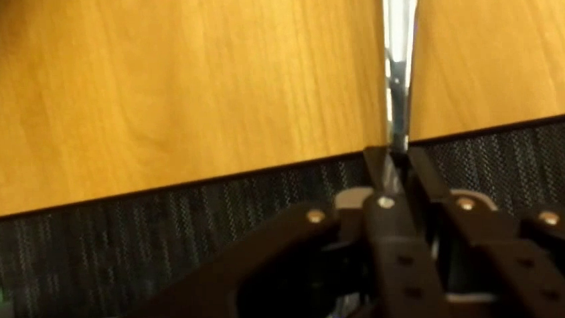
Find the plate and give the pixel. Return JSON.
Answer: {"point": null}
What's the distance from my viewpoint to the surface at (134,179), in mm? Return JSON.
Answer: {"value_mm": 200}
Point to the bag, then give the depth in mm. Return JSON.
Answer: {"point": null, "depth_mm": null}
Locate the wooden desk and estimate the distance from the camera (mm). Return JSON.
Answer: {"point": [202, 35], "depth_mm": 191}
